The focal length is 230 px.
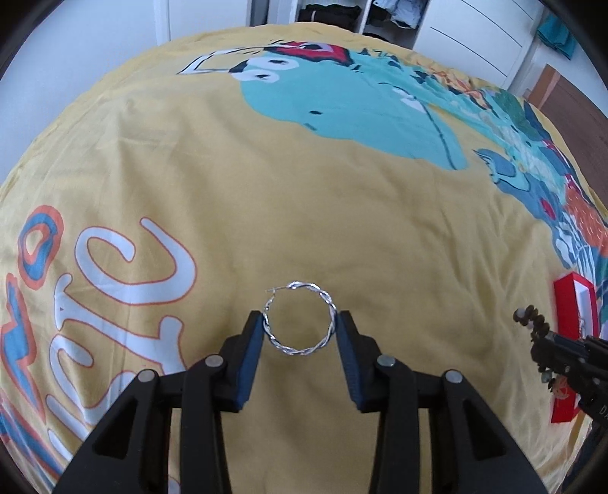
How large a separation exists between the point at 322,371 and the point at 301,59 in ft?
1.54

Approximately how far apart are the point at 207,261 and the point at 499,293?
0.807ft

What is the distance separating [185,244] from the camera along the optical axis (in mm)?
135

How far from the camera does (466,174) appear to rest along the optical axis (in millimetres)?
211

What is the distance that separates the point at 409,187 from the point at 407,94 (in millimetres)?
273

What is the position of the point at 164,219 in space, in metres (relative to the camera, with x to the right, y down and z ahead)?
(-0.093, -0.025, 0.139)

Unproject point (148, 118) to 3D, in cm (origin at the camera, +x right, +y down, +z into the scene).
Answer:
(-17.2, -15.6, 18.8)

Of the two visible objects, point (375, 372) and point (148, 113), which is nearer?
point (375, 372)

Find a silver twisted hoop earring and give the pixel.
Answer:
(298, 321)

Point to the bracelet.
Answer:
[530,317]

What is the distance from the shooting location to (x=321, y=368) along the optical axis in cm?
12.0

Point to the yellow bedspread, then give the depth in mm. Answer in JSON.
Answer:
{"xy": [304, 198], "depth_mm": 164}

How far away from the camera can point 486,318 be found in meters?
0.15

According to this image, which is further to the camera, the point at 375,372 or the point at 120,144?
the point at 120,144

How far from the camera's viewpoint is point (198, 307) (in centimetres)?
12.0

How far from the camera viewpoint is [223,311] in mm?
123

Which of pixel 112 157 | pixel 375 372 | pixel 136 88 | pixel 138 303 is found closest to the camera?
pixel 375 372

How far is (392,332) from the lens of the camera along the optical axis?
13.4 centimetres

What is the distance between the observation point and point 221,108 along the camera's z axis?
0.21m

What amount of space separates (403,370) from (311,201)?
127 millimetres
